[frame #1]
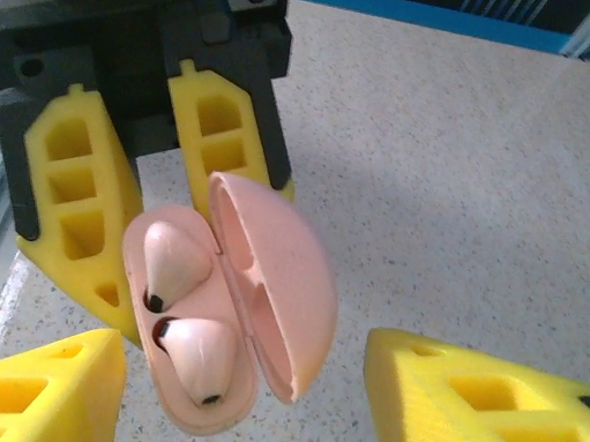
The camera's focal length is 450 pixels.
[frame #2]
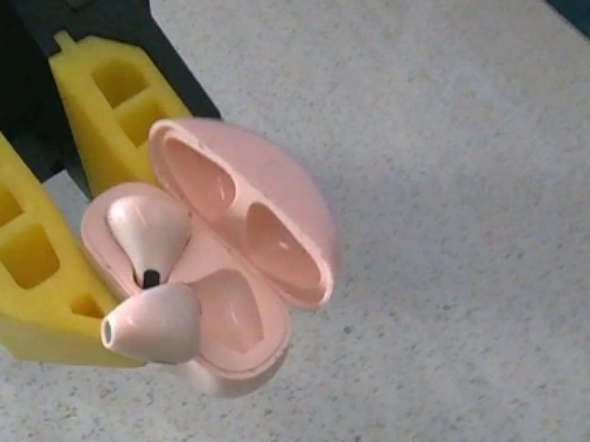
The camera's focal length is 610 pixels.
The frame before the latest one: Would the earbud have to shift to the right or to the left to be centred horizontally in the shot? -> right
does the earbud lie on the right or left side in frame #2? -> left
